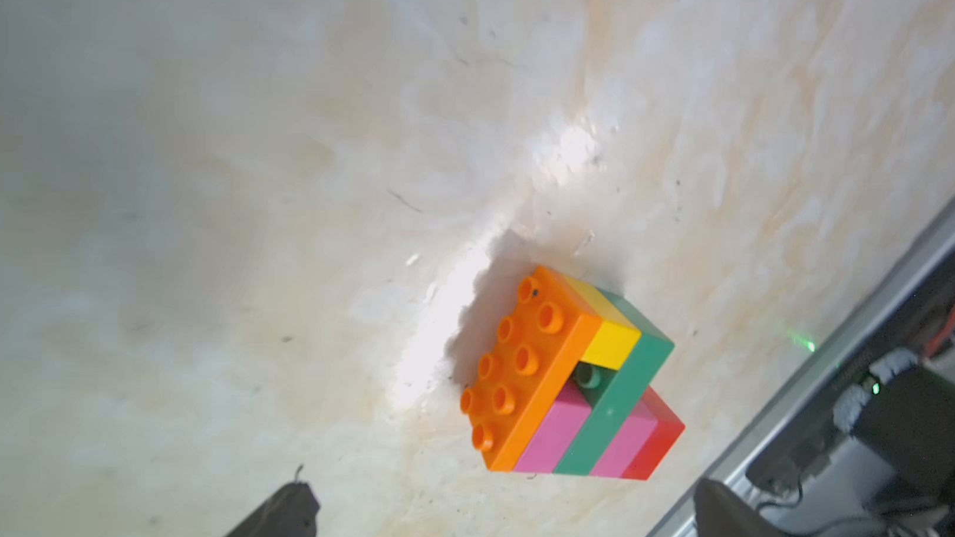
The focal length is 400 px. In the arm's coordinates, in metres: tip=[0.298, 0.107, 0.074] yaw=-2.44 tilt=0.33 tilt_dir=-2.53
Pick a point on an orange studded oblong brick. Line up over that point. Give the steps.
Orange studded oblong brick: pixel (546, 335)
Going straight down, the gripper lands at: (453, 328)
Offset right in the image ≈ 0.026 m
Offset up in the image ≈ 0.008 m
Image right, in the arm's axes = (cos(yaw), sin(yaw)) = (cos(-2.44), sin(-2.44)) = (-0.764, -0.645)
Image up, in the arm's axes = (-sin(yaw), cos(yaw)) = (0.645, -0.764)
Move = offset right × image right + offset up × image up = 0.026 × (-0.764, -0.645) + 0.008 × (0.645, -0.764) = (-0.015, -0.023) m
New position = tip + move = (0.298, 0.107) + (-0.015, -0.023) = (0.283, 0.084) m
Distance to move = √((-0.015)² + (-0.023)²) = 0.027 m
Lined up before the move (within 0.02 m)? 0.027 ≥ 0.02, so no
